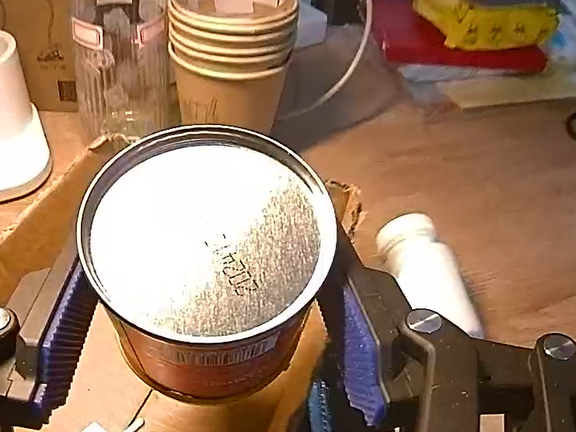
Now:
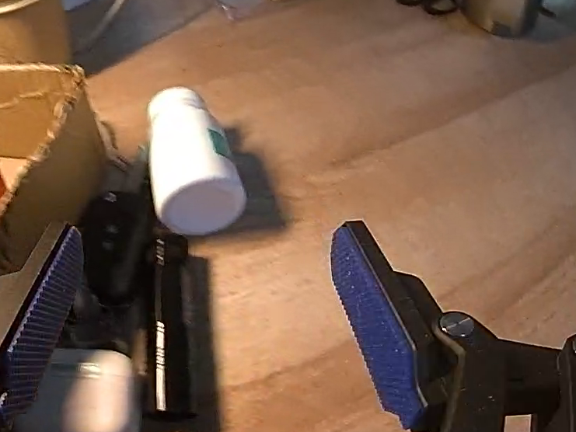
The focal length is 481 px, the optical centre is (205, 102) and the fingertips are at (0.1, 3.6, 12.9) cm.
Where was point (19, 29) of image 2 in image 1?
[235, 99]
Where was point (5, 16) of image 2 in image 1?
[227, 83]
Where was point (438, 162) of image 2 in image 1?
out of view
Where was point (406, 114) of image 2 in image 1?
out of view
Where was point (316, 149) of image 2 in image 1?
[514, 291]
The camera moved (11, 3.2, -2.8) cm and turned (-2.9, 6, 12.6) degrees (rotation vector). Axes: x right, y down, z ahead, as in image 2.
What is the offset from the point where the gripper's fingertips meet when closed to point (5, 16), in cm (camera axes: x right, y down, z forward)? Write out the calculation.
In image 1: (227, 83)
Lens distortion: too large to triangulate
Depth ≈ 28.5 cm
Right of the camera ≈ -12.8 cm
Down from the camera ≈ -5.5 cm
From the fingertips = (right, down, depth) − fingertips = (-12.8, -5.5, 28.5) − (0.1, 3.6, 12.9) = (-12.9, -9.1, 15.6) cm
Would closing now pinch that exact spot? no
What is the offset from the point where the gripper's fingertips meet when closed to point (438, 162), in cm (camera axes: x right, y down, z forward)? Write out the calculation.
In image 1: out of view, so can't triangulate
Depth ≈ 25.2 cm
Right of the camera ≈ 13.4 cm
Down from the camera ≈ 3.5 cm
From the fingertips = (right, down, depth) − fingertips = (13.4, 3.5, 25.2) − (0.1, 3.6, 12.9) = (13.3, -0.1, 12.3) cm
Would closing now pinch that exact spot? no
